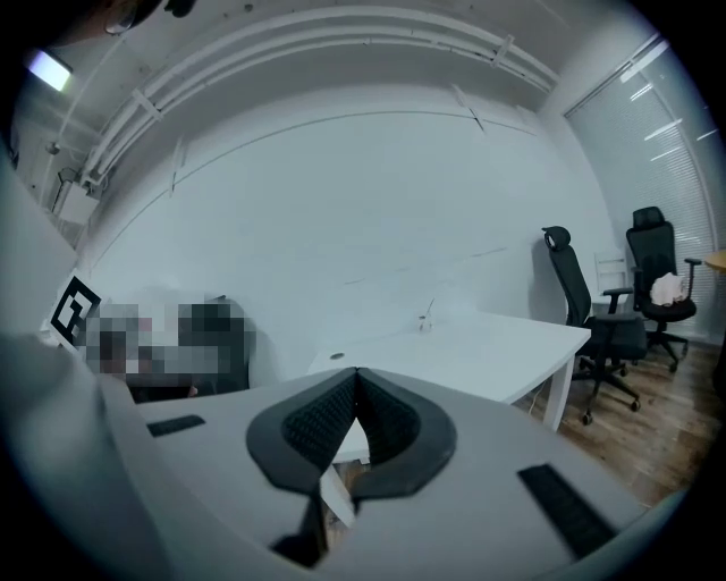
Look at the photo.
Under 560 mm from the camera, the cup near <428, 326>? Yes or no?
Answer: no
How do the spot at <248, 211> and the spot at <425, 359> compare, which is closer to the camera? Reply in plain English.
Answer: the spot at <425, 359>
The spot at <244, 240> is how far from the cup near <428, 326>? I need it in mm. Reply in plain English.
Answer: Somewhere around 1095 mm.
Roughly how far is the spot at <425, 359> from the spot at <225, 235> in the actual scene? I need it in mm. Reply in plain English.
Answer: About 1234 mm.
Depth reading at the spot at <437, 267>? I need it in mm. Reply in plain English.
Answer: That's 871 mm.
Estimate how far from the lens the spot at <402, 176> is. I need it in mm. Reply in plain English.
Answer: Close to 876 mm.
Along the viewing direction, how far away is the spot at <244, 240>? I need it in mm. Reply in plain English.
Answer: It's 858 mm away.
